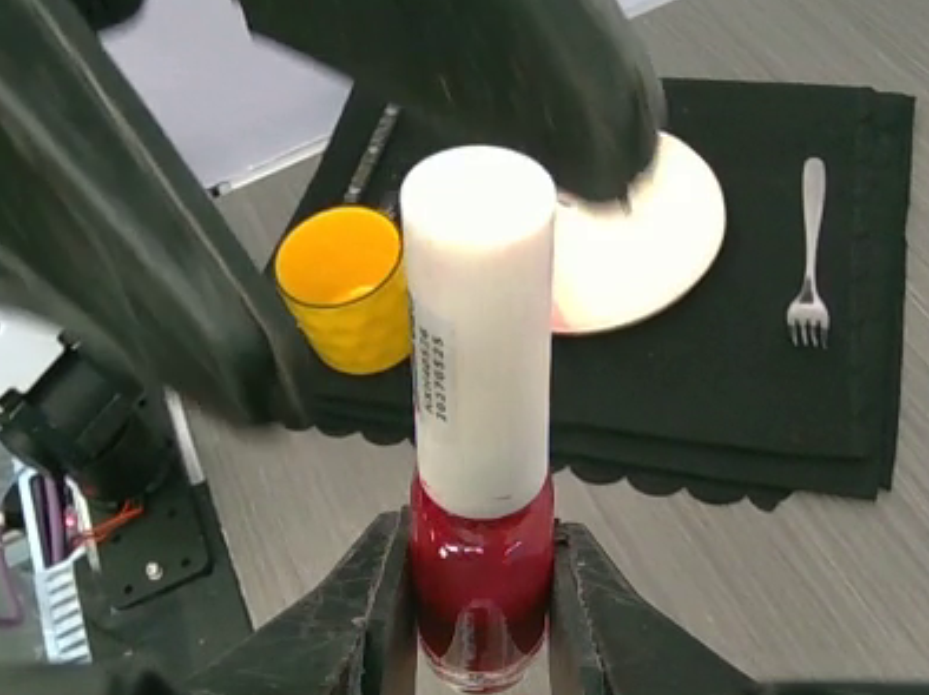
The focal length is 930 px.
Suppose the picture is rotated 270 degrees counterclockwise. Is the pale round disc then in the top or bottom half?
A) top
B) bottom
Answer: B)
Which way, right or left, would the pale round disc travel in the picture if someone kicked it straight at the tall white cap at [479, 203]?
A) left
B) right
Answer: A)
